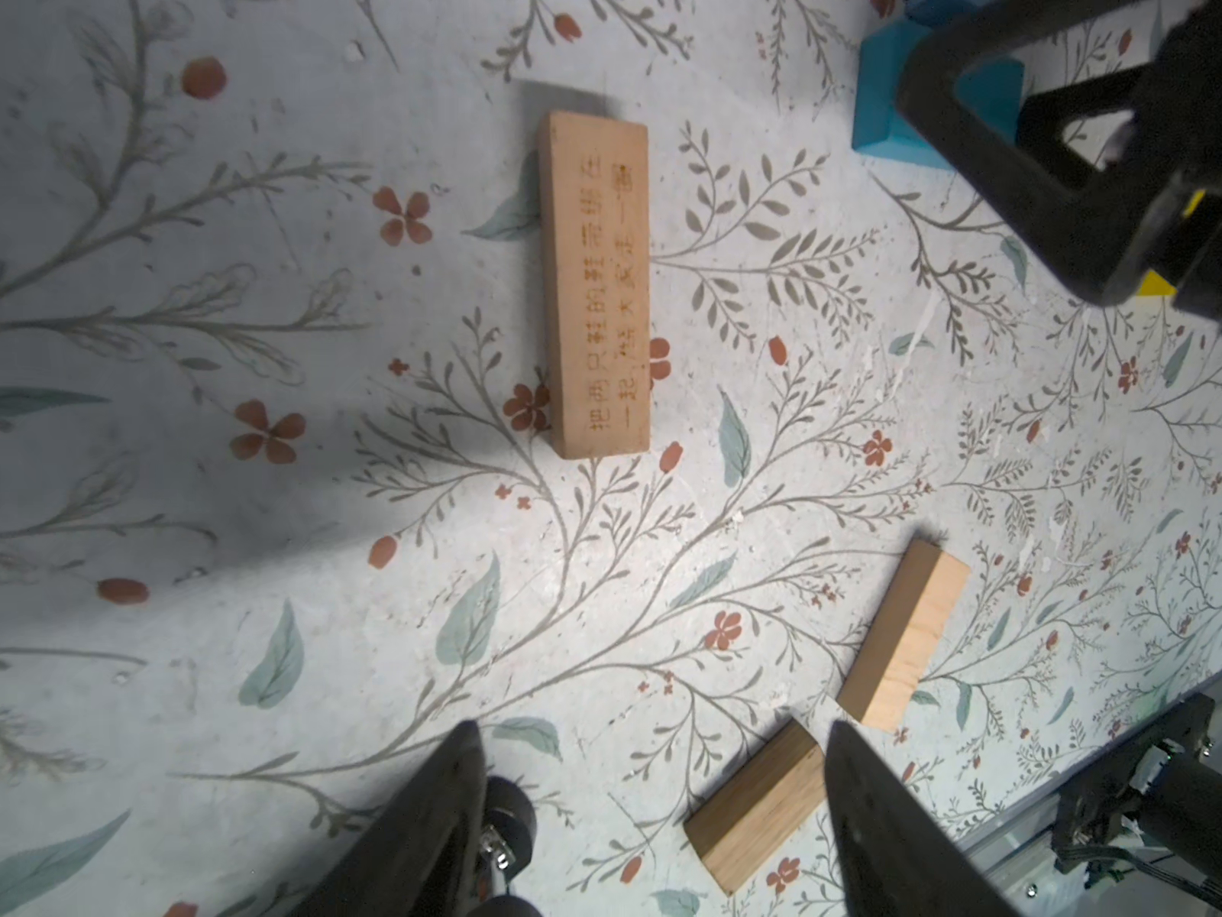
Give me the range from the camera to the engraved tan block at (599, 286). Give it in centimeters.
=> 12.4 cm
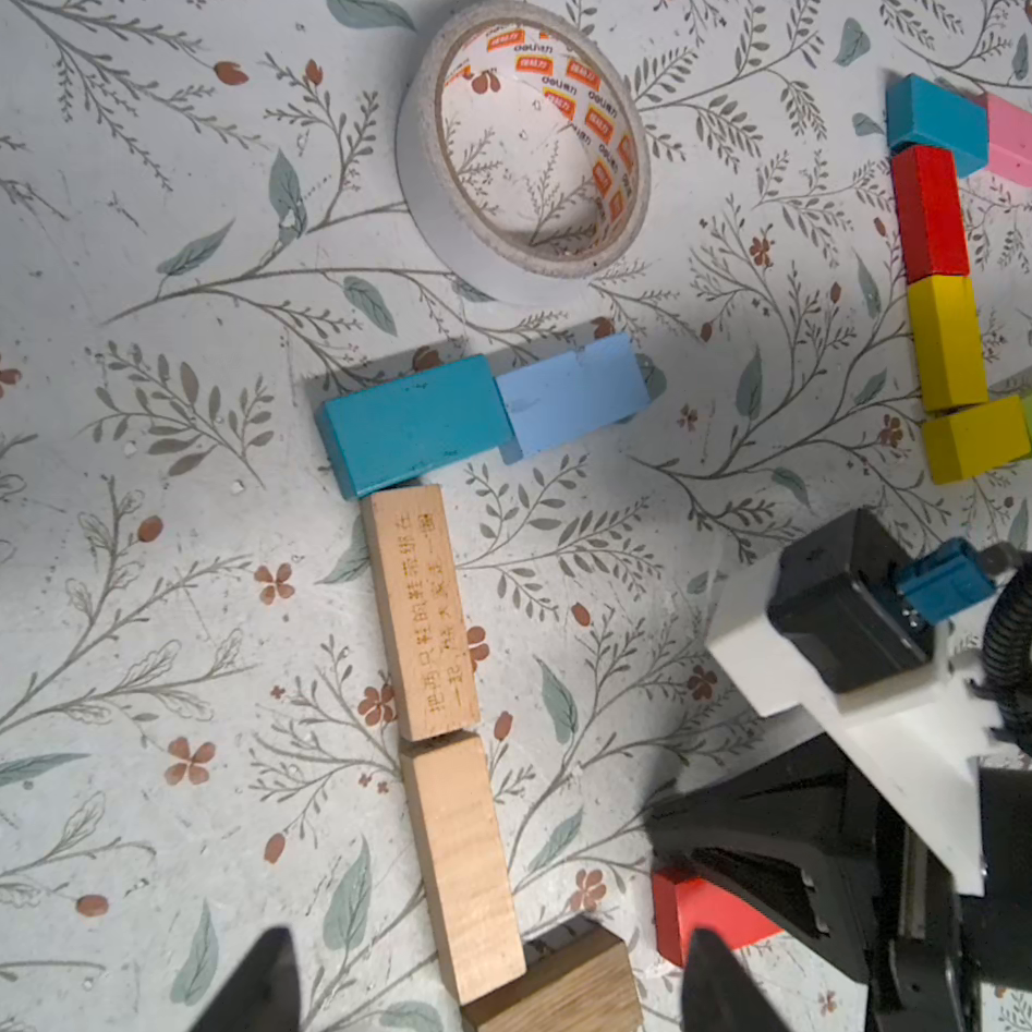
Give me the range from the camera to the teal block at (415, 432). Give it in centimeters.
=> 23.5 cm
